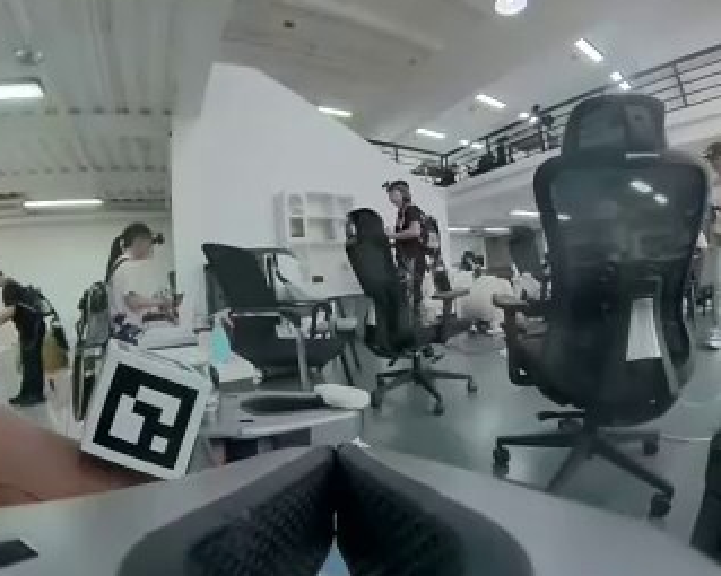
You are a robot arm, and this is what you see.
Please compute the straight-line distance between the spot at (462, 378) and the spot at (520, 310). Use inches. 46.8
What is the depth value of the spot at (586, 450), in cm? 99.0
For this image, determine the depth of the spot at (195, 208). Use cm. 295.2
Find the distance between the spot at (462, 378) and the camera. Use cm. 216.9
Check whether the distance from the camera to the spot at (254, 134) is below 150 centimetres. No
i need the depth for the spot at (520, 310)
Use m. 1.104
